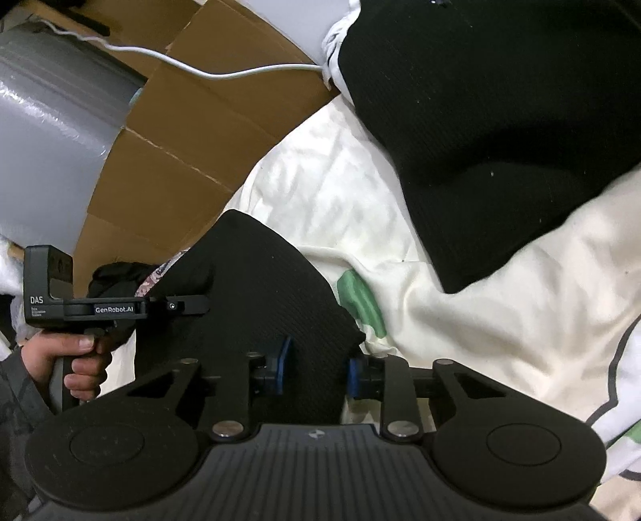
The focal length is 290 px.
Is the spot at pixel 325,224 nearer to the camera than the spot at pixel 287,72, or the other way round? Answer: The spot at pixel 325,224.
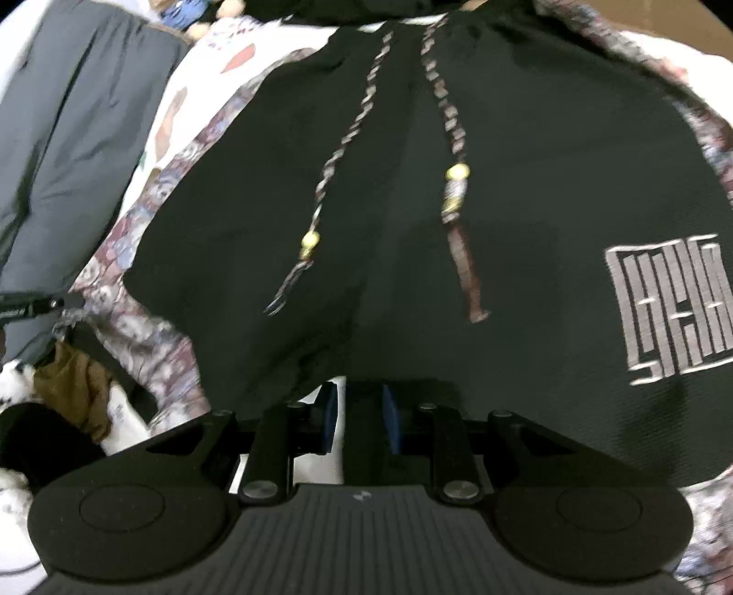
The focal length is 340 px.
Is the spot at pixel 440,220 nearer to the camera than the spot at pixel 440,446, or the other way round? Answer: The spot at pixel 440,446.
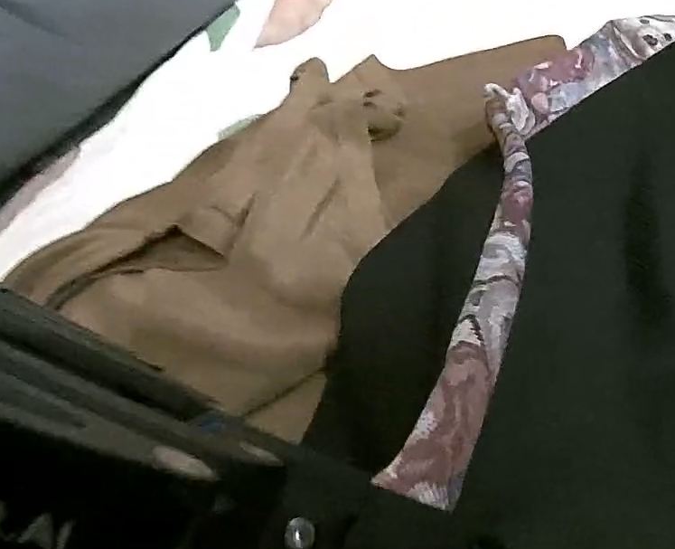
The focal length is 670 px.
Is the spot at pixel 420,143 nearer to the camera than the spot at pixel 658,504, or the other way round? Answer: The spot at pixel 658,504.
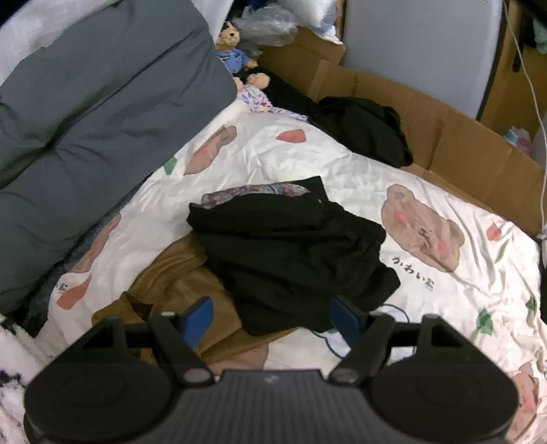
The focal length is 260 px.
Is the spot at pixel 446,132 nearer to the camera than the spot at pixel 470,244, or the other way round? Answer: The spot at pixel 470,244.
